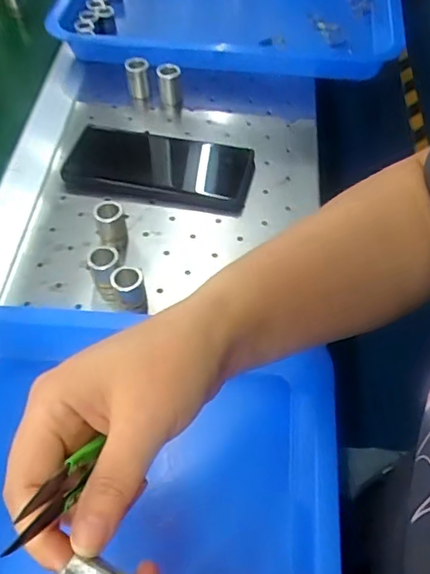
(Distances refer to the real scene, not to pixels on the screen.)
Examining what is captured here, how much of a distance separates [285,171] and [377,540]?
0.326m

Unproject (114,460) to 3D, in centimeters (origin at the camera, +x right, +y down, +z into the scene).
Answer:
(-3.8, 6.7, 20.3)

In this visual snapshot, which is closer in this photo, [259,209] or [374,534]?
[374,534]

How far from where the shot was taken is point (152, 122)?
56.1 centimetres

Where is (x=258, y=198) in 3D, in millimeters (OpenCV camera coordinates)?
(39, -76, 491)

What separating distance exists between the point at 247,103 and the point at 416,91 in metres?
1.604

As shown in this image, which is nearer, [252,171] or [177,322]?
[177,322]

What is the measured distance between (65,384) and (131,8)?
695mm

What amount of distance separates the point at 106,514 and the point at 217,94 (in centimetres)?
49.0

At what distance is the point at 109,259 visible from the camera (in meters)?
0.408

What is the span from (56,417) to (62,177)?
342mm

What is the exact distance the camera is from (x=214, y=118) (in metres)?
0.555

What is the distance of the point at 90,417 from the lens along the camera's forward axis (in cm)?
21.6

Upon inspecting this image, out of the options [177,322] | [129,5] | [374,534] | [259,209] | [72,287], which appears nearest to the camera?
[177,322]

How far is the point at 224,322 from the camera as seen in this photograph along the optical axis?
24.4 centimetres

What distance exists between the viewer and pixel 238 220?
1.566ft

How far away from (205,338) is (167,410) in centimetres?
3.6

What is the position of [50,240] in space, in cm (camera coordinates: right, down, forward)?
(-13.6, -3.6, 46.5)

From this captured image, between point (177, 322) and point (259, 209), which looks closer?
point (177, 322)

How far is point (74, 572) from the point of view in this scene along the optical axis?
18.5 cm

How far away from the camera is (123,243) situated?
18.00 inches

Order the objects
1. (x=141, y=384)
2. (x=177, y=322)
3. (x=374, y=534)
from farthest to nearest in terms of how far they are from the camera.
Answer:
(x=374, y=534) → (x=177, y=322) → (x=141, y=384)

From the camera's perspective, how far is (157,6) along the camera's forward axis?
0.788m
